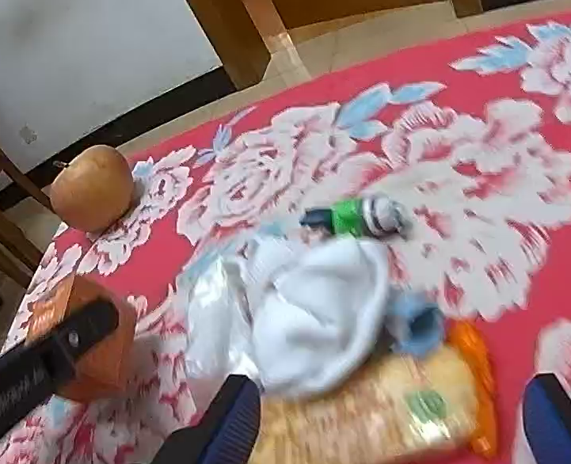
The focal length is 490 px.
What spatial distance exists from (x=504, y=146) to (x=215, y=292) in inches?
6.51

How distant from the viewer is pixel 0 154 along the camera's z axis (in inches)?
68.83

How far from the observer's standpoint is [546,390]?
0.303 ft

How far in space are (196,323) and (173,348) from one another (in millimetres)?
50

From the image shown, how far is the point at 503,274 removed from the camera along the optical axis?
0.185 m

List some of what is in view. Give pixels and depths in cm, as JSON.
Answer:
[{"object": "orange-edged snack packet", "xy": [363, 428], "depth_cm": 14.8}, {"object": "white sock", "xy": [316, 325], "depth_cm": 15.5}]

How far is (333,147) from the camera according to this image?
1.005ft

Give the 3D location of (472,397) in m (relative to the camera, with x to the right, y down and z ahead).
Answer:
(0.058, 0.052, 0.139)

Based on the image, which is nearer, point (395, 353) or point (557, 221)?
point (395, 353)

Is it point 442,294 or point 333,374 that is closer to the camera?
point 333,374

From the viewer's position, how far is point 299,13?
6.736 ft

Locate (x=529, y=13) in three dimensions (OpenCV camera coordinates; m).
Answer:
(0.778, -0.754, 1.366)

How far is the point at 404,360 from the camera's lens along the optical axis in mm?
158

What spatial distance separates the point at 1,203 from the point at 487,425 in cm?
291.6

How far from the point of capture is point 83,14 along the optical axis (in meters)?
1.702

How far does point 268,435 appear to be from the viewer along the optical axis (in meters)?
0.170

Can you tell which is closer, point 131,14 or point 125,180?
point 125,180

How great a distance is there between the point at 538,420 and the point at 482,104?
0.724 ft
